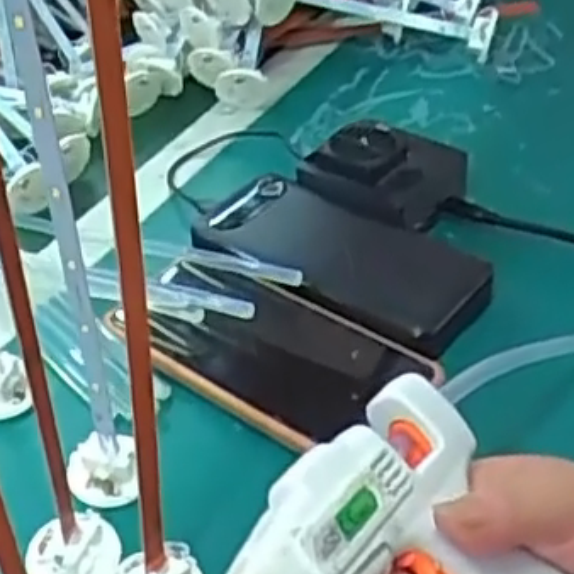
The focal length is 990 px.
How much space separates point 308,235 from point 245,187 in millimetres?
68

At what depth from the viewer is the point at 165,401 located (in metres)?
0.478

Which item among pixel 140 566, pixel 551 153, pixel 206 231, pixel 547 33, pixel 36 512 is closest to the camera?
pixel 140 566

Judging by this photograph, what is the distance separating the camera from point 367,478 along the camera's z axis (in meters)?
0.307

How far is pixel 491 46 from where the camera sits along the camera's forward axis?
2.349 feet

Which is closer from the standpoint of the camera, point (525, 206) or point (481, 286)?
point (481, 286)

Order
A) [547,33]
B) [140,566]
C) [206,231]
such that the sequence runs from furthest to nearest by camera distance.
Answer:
[547,33] → [206,231] → [140,566]

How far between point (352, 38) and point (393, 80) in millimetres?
80

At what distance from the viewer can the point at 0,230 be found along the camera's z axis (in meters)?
0.297

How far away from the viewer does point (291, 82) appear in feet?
2.353

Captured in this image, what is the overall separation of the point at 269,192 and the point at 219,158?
77 millimetres

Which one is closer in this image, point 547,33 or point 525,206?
point 525,206

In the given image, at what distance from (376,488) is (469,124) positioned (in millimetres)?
407

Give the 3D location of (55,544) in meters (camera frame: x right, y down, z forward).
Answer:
(-0.095, 0.106, 0.401)

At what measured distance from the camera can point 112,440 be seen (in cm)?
43.0

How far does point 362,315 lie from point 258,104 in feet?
0.800

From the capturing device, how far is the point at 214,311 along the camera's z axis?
494 mm

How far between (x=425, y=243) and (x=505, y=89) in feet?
0.706

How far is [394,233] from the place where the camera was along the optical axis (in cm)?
54.7

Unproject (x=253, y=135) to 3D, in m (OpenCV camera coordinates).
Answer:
(-0.022, -0.099, 0.640)

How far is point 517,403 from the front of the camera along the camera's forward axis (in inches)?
18.42

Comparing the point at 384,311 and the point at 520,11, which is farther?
the point at 520,11

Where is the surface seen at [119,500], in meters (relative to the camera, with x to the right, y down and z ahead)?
(-0.074, 0.094, 0.435)
